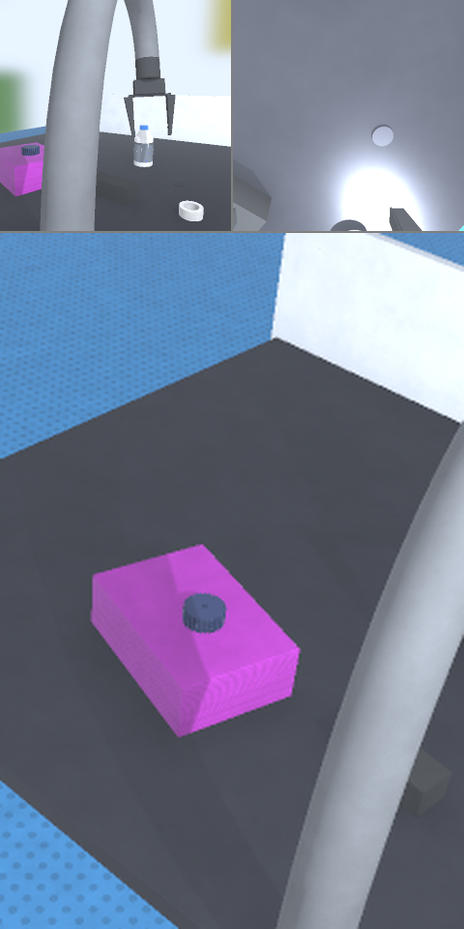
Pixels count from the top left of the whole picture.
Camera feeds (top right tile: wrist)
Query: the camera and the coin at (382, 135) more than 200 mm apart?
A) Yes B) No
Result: A
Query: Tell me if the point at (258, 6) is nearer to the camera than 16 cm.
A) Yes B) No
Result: B
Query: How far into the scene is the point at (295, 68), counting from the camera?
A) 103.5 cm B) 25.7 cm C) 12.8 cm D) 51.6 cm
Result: B
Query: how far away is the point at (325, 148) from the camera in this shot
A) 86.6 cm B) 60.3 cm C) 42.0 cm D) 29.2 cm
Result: D
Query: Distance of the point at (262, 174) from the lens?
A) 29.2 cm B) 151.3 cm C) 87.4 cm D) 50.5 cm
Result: A
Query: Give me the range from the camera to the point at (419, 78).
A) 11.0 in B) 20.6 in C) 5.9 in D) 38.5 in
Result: A
